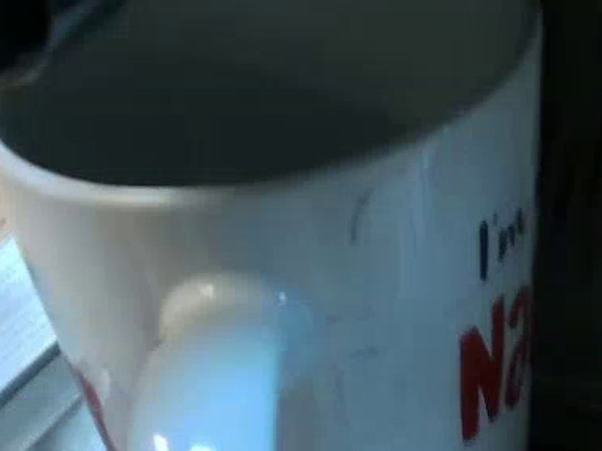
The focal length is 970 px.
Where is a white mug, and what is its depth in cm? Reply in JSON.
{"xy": [269, 185], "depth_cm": 10.9}
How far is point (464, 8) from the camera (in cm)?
14.1
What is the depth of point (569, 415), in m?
0.196
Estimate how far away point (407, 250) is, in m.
0.117
